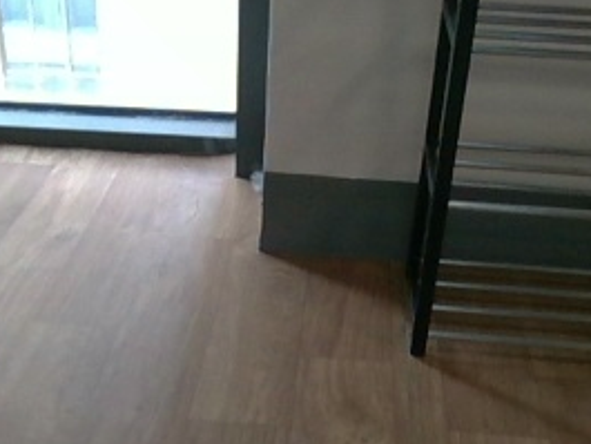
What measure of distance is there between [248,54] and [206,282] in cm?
44.7

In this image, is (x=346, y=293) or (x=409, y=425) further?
(x=346, y=293)

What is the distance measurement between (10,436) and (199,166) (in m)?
0.722

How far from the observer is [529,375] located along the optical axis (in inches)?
37.23

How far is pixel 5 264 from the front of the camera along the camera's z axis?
45.68 inches

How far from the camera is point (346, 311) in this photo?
106.1cm

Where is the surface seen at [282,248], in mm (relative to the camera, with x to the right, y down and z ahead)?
(-19, 38, 1207)

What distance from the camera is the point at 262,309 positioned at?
106.3 cm

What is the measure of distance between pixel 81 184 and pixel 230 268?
378 mm

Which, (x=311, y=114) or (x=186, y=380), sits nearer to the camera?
(x=186, y=380)

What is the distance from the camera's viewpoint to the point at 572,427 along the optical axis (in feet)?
2.852

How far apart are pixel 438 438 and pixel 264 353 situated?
0.724ft

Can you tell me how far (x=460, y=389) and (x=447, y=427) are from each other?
0.068 m

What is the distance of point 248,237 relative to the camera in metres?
1.238

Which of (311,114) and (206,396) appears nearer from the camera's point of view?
(206,396)

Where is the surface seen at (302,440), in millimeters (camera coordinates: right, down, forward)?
(6, 210, 839)

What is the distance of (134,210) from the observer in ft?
4.331

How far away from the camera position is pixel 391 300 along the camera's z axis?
3.562ft

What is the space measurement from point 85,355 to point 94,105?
0.831 meters

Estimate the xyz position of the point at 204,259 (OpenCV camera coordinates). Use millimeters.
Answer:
(-122, 52, 1180)

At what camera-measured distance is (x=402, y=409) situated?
2.909 feet
